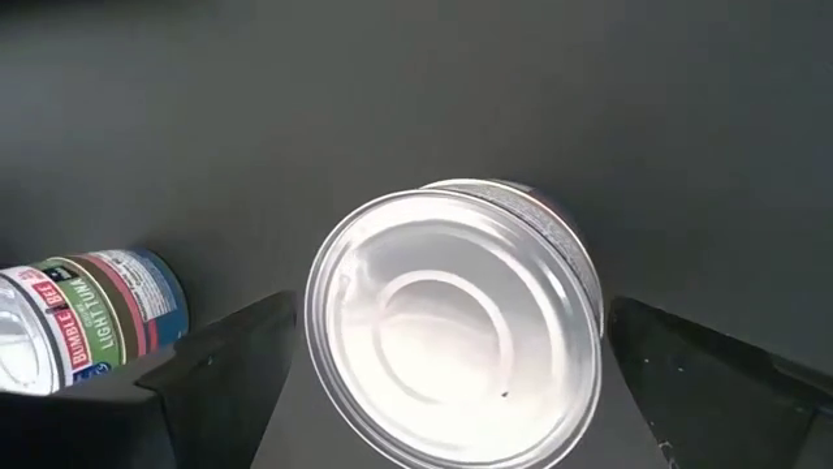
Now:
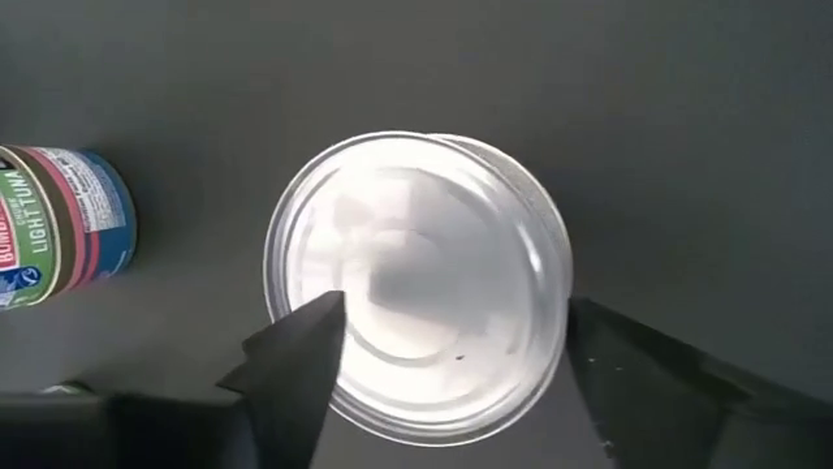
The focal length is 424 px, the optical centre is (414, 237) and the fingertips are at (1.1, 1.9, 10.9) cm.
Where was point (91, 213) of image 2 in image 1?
[146, 303]
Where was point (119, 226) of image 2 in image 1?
[171, 310]
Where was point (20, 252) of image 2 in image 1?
[91, 350]
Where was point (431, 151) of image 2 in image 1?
[437, 203]
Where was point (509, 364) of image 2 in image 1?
[554, 393]
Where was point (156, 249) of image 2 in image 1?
[206, 321]
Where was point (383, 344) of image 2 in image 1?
[429, 391]
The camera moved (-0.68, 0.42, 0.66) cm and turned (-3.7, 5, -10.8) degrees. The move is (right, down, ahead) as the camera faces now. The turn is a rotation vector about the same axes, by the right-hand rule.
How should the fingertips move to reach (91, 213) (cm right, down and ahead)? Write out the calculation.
In image 1: (146, 303)
Lens distortion: small
Corrected for the turn = (146, 303) rotated by (3.7, -5, 10.8) degrees = (87, 221)
Disparity in y = 221 - 213 = 8 px, too small to triangulate
Estimated depth: about 22.3 cm
Right of the camera: about -17.2 cm
Down from the camera: about -1.3 cm
Offset = (right, down, depth) - fingertips = (-17.2, -1.3, 22.3) - (1.1, 1.9, 10.9) = (-18.3, -3.2, 11.4) cm
Would the fingertips close on that exact spot? no
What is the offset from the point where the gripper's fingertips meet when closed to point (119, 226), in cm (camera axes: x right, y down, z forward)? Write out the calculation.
In image 1: (171, 310)
Lens distortion: small
Corrected for the turn = (171, 310) rotated by (3.7, -5, 10.8) degrees = (113, 233)
Disparity in y = 233 - 226 = 7 px, too small to triangulate
Estimated depth: about 23.7 cm
Right of the camera: about -16.7 cm
Down from the camera: about -0.7 cm
Offset = (right, down, depth) - fingertips = (-16.7, -0.7, 23.7) - (1.1, 1.9, 10.9) = (-17.8, -2.6, 12.8) cm
Would the fingertips close on that exact spot? no
